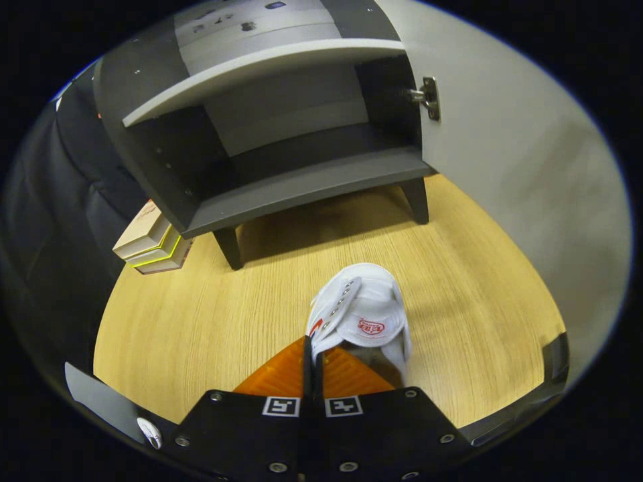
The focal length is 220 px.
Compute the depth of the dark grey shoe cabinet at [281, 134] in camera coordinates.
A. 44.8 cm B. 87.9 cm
A
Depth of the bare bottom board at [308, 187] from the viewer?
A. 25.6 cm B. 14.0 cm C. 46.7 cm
A
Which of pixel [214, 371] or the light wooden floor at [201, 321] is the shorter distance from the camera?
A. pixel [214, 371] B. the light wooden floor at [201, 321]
A
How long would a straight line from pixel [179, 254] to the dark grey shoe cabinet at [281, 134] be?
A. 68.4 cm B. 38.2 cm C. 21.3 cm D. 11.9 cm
B
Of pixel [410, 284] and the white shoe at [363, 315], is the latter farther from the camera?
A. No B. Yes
A
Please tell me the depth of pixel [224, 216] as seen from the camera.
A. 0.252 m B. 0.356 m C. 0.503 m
A
